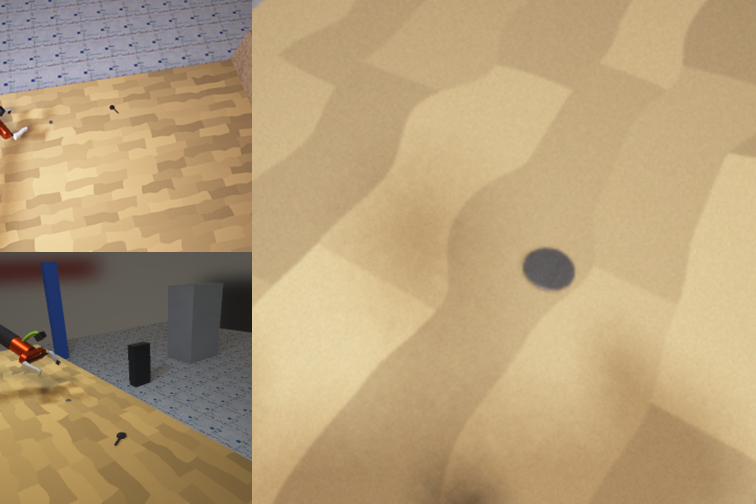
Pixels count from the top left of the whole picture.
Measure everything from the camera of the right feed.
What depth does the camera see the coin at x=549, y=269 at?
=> Around 24.4 centimetres.
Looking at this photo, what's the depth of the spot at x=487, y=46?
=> Around 31.6 centimetres.
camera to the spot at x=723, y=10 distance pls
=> Around 35.8 centimetres.
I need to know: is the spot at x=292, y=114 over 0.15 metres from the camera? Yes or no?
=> Yes.
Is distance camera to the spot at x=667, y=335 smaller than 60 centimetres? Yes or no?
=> Yes.
